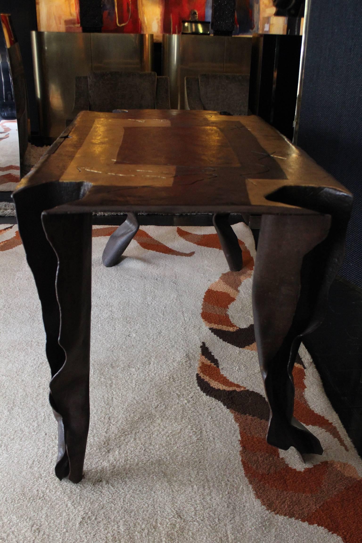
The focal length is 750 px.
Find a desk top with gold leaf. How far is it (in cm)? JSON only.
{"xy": [181, 186], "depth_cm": 194.3}
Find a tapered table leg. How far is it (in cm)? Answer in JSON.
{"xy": [62, 309], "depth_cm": 189.1}
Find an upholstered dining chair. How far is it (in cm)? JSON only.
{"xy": [120, 91], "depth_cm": 392.2}
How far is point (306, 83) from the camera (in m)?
3.109
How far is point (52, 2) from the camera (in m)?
5.503
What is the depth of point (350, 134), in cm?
290.4
